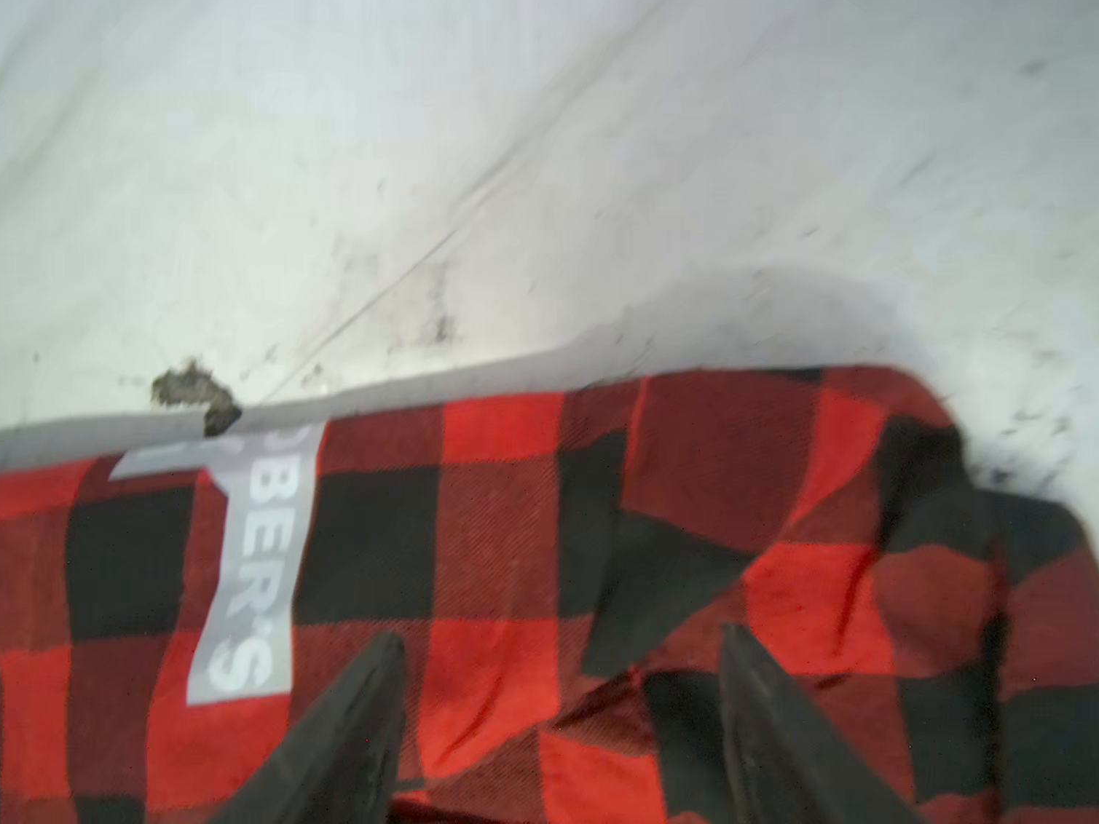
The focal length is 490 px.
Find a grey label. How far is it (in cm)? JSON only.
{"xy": [249, 557], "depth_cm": 14.2}
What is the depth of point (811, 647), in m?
0.155
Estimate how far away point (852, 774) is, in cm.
6.0
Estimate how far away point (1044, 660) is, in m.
0.141
